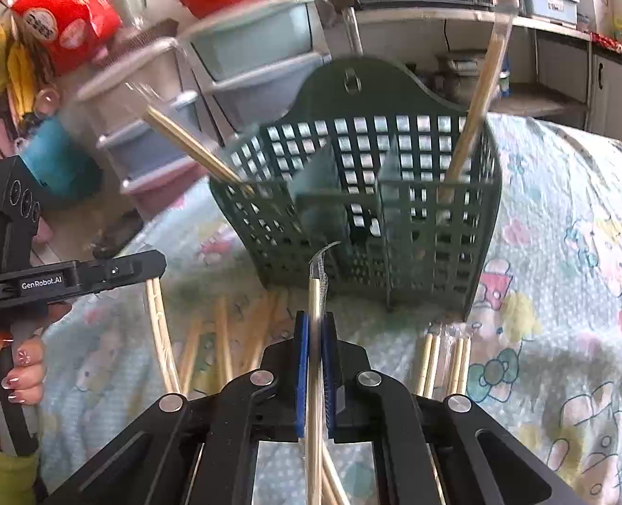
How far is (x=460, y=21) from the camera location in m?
0.793

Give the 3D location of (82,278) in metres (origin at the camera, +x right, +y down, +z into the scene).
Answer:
(-0.131, 0.015, 0.129)

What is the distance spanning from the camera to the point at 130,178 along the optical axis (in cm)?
73.4

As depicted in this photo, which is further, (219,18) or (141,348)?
(219,18)

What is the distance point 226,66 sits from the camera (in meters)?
0.587

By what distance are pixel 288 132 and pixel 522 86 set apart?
1.414 meters

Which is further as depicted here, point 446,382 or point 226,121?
point 226,121

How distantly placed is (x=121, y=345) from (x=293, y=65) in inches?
26.01

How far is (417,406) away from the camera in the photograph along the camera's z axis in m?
0.068

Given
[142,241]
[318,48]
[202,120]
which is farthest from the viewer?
[202,120]

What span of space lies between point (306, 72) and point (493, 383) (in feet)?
2.351

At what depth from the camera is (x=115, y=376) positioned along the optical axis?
206 mm

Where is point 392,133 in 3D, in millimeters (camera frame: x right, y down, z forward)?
(56, -81, 182)

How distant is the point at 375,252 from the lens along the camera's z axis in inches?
6.81

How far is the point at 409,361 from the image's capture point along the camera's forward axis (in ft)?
0.552

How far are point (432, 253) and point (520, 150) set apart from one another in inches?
11.87

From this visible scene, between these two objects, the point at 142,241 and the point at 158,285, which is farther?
the point at 142,241

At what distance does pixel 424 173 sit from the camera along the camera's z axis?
0.629 ft

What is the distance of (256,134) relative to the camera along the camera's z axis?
0.218 meters

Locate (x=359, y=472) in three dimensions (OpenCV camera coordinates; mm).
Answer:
(27, 122, 126)

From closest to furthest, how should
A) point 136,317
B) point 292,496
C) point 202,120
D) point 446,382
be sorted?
point 292,496, point 446,382, point 136,317, point 202,120

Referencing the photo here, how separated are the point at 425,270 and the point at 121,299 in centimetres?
31.9

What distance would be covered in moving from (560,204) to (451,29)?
1087 millimetres
